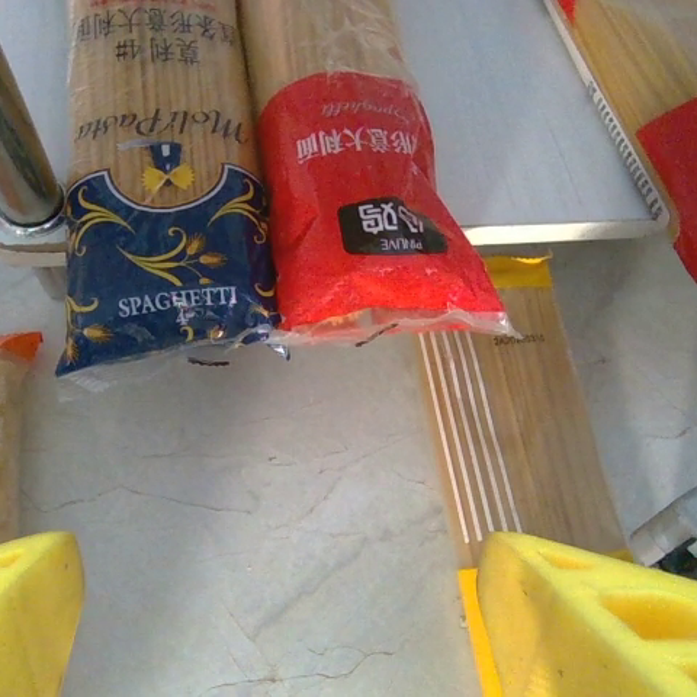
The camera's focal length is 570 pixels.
<question>Using column numbers that increase to the right, is the column of the tan-brown pack at (160, 190) the bigger number compared with the red pack at (365, 190)?
[A] no
[B] yes</question>
<answer>[A] no</answer>
<question>Suppose the image is rotated so its left edge becomes the top edge. Would the tan-brown pack at (160, 190) be below or above the red pack at (365, 190)?
[A] below
[B] above</question>
<answer>[B] above</answer>
